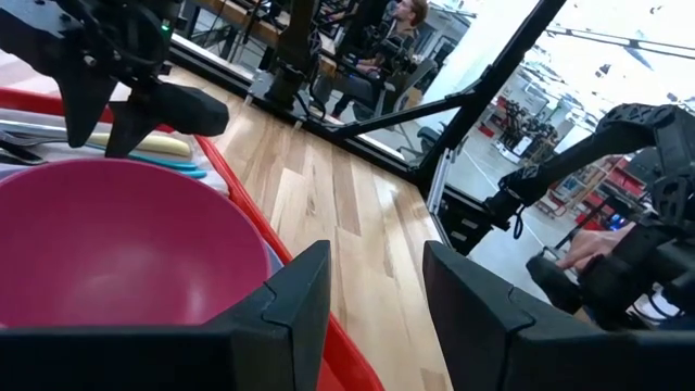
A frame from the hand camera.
Q1. How distant is pixel [386, 198] from pixel [29, 216]?
(A) 1.38 m
(B) 0.86 m
(C) 0.54 m
A1. C

Q2. Say the depth of pixel [386, 198].
(A) 0.68 m
(B) 0.42 m
A2. A

Q3. Which is nearest the camera out of pixel [644, 50] and pixel [168, 47]?
(A) pixel [168, 47]
(B) pixel [644, 50]
A3. A

Q4. By what amount is pixel [535, 137] deeper than pixel [226, 247]?
(A) 2.62 m
(B) 4.49 m
A4. B

Q5. What distance separates pixel [29, 216] from the camera?
(A) 0.57 m
(B) 0.21 m
(C) 0.35 m
(D) 0.93 m
A5. B

Q6. What depth would a depth sensor at the camera report for pixel [457, 43]?
(A) 1.67 m
(B) 1.01 m
(C) 2.74 m
(D) 4.51 m
A6. D

